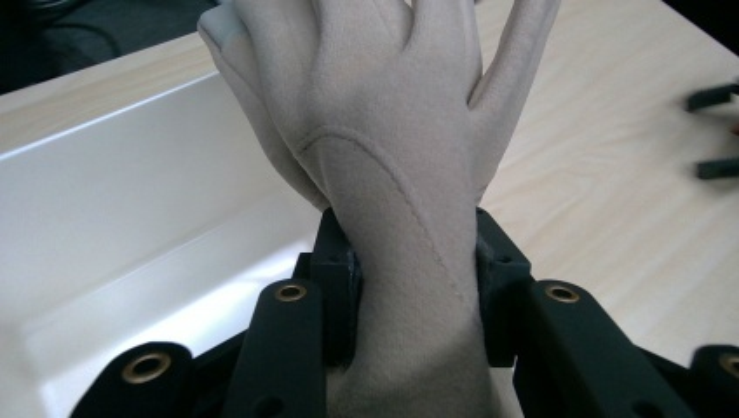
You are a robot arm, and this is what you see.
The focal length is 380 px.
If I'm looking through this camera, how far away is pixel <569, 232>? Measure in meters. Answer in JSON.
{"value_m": 0.350}
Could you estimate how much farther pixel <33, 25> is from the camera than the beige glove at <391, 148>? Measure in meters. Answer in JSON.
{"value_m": 1.206}
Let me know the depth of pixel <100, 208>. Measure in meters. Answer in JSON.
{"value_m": 0.245}
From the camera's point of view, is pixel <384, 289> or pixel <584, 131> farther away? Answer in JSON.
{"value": "pixel <584, 131>"}
